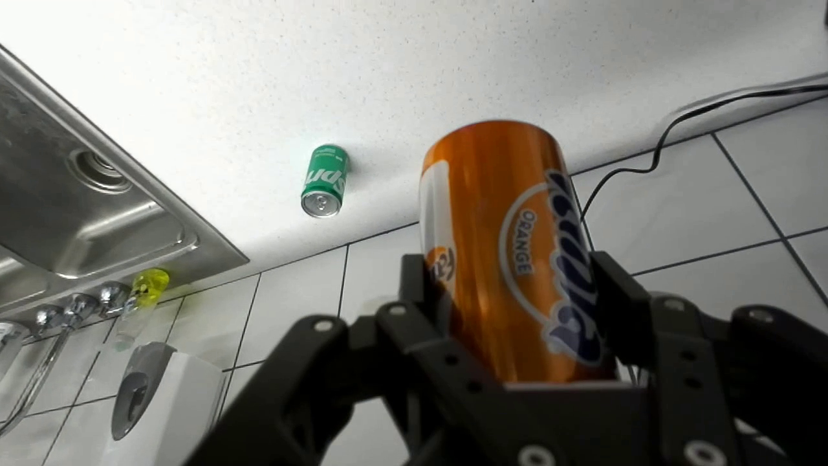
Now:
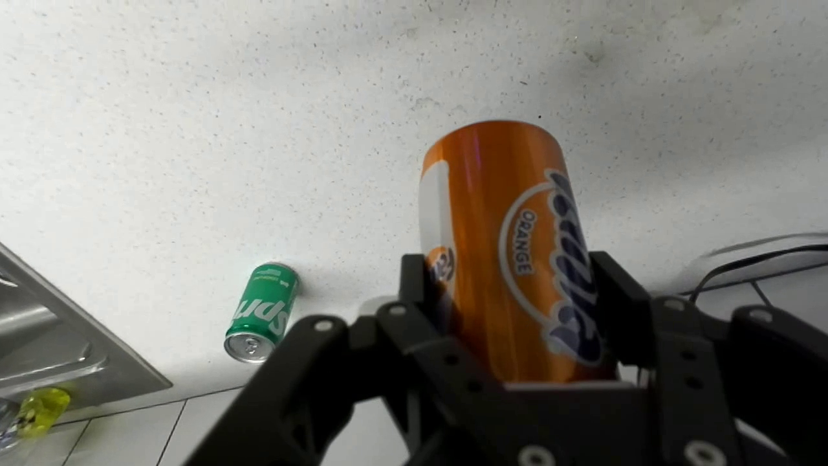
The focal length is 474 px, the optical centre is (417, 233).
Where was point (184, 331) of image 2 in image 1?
[258, 211]
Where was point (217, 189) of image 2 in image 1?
[283, 83]
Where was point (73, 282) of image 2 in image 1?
[171, 173]
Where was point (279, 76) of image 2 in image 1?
out of view
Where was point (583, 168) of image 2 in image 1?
[569, 43]
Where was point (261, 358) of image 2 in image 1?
[328, 214]
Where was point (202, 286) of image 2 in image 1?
[272, 169]
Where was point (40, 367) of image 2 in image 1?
[146, 250]
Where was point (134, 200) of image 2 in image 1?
[219, 97]
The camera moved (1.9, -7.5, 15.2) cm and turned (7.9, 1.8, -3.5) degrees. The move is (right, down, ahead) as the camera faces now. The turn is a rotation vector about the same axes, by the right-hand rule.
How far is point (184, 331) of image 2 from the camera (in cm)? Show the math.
Match in image 1: (258, 211)
Lens distortion: small
Without the rotation = (258, 211) rotated by (-7.9, -1.8, 3.5) degrees = (241, 266)
Parallax in y = 266 - 331 = -65 px
Pixels from centre = 266 - 233 = 33 px
Depth = (focal length * move down - pixels from centre * move ahead) / parallax = (474 * (-7.5) - 33 * 15.2) / (-65) = (-3555 - 501.6) / (-65) = -4056.6 / (-65) = 62.4 cm
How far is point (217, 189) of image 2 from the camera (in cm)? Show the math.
Match in image 1: (283, 83)
Lens distortion: small
Without the rotation = (283, 83) rotated by (-7.9, -1.8, 3.5) degrees = (279, 143)
Parallax in x = 279 - 217 = 62 px
Pixels from centre = 279 - 417 = -138 px
Depth = (focal length * move right - pixels from centre * move ahead) / parallax = (474 * 1.9 - (-138) * 15.2) / 62 = (900.6 - (-2097.6)) / 62 = 2998.2 / 62 = 48.4 cm
